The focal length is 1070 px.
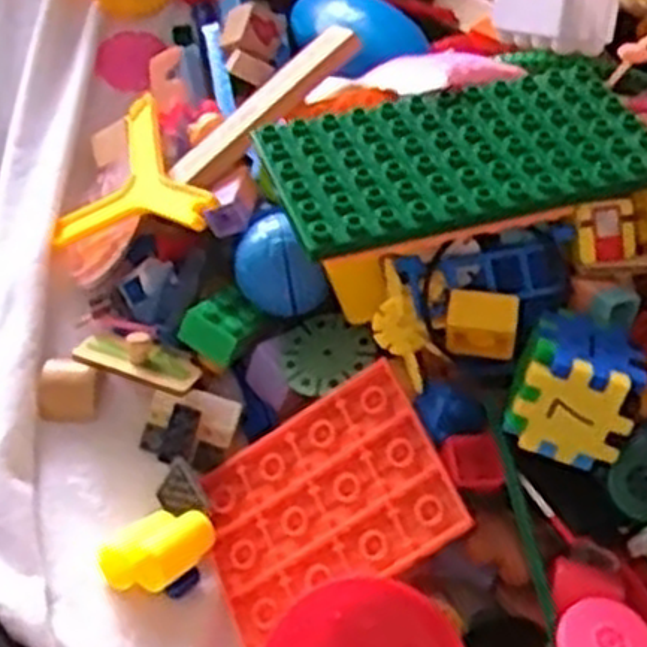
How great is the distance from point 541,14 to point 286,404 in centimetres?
25.6

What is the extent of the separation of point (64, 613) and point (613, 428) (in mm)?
271

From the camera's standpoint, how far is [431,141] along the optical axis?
1.696ft

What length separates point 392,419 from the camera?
0.53 metres

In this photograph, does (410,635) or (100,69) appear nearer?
(410,635)

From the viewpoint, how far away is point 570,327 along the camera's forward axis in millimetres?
499

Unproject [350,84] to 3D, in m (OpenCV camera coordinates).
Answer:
(0.015, -0.136, 0.598)

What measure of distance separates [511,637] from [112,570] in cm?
18.8

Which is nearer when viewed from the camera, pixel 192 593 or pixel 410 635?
pixel 410 635

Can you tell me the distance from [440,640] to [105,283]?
0.890 ft

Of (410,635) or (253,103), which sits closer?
(410,635)

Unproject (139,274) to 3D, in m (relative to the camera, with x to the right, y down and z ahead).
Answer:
(-0.105, -0.028, 0.605)

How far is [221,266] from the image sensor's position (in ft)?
2.04

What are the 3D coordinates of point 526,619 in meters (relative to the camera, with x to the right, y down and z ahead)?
(0.093, 0.134, 0.508)

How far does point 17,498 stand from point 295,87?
268 millimetres

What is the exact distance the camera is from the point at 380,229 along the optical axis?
479 millimetres

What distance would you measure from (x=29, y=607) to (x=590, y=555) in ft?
0.86

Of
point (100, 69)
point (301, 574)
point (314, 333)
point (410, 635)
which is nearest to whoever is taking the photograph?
point (410, 635)

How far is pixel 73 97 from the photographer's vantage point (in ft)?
2.35

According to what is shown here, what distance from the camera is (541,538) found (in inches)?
20.12

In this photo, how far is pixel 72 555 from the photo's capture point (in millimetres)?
538

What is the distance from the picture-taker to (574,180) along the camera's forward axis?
50.4 cm

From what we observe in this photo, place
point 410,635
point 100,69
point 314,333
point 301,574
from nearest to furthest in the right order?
1. point 410,635
2. point 301,574
3. point 314,333
4. point 100,69
